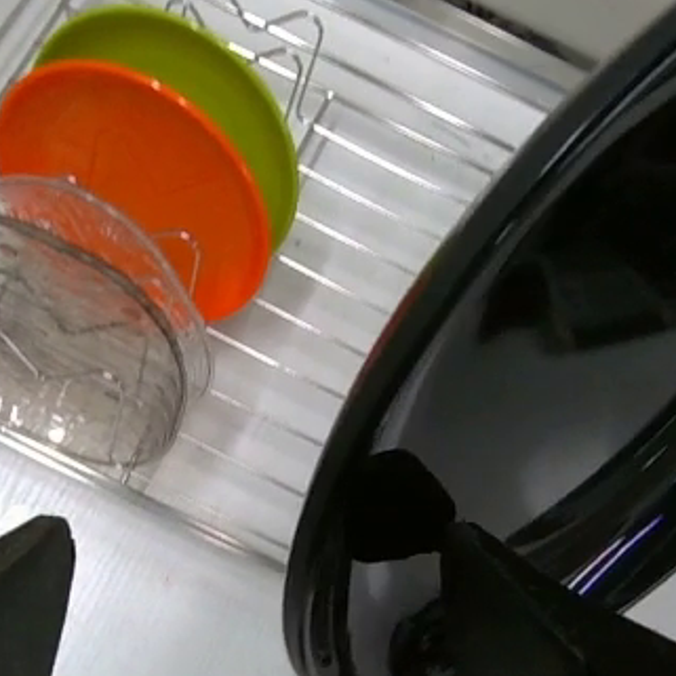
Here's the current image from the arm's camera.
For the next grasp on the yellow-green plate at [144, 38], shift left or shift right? Left.
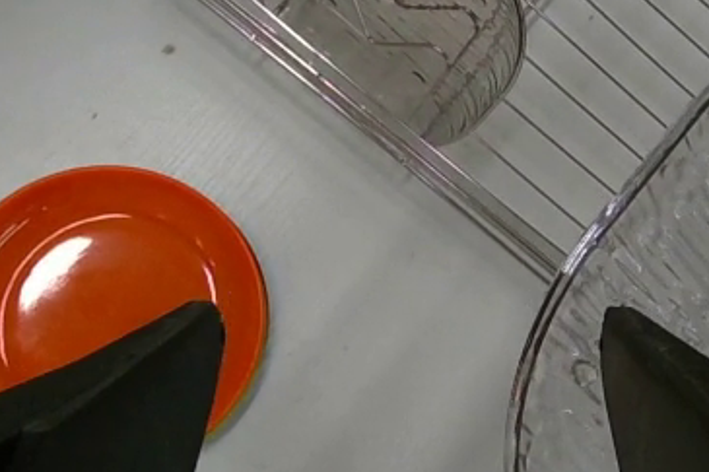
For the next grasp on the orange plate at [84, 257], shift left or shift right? Left.
